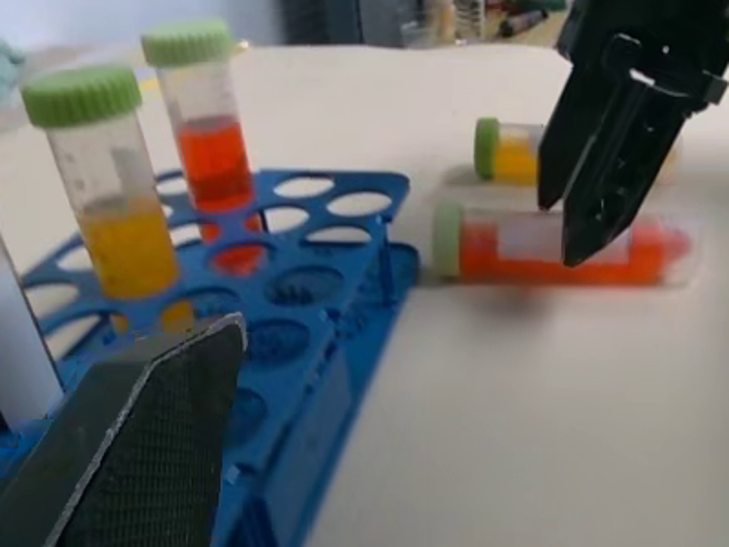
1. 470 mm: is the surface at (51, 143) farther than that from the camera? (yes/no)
no
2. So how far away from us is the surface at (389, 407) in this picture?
264 mm
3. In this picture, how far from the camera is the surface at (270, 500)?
184 mm
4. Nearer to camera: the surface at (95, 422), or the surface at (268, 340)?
the surface at (95, 422)
